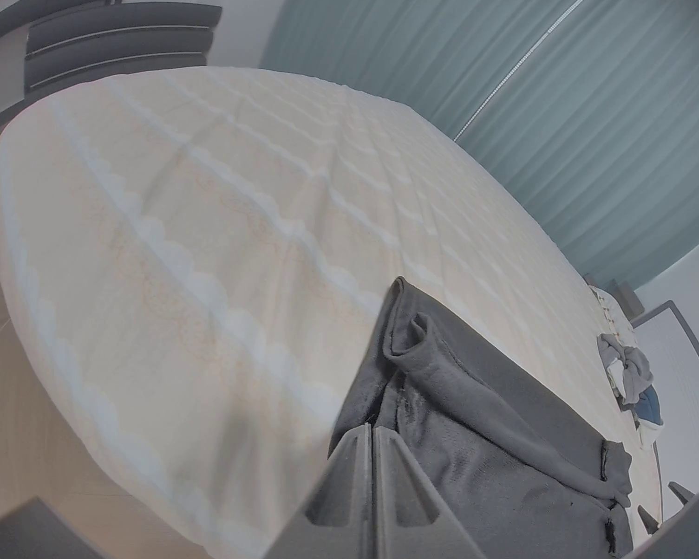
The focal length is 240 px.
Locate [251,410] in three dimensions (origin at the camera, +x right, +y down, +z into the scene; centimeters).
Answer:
(-4.4, 5.6, 9.3)

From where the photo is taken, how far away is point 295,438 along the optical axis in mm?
94

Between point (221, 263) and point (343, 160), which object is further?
point (343, 160)

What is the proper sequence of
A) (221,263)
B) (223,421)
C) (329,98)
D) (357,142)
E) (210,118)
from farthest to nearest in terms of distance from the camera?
1. (329,98)
2. (357,142)
3. (210,118)
4. (221,263)
5. (223,421)

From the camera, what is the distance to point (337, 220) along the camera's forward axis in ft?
0.667

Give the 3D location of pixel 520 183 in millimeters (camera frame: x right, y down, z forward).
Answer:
(1035, -628, 1242)

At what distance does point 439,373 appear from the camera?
126mm

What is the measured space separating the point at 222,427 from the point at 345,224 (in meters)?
0.170

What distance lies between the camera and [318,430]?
0.100 m

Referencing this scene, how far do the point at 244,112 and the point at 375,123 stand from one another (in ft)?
1.049

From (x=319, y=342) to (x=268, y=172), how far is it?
6.17 inches

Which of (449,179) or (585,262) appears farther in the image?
(585,262)

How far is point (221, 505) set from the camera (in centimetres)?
6.5

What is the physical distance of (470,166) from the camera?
0.809m

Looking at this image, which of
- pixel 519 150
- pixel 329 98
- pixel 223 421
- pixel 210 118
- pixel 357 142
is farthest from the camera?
pixel 519 150

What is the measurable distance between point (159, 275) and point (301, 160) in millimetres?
181

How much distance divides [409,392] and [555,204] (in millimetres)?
1724

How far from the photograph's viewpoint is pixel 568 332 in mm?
356

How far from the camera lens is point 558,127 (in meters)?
0.967

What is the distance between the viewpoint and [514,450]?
0.427 ft

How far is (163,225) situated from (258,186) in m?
0.080

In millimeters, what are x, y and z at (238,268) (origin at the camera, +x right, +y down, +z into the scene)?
(-63, -7, 132)

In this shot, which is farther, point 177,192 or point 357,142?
point 357,142
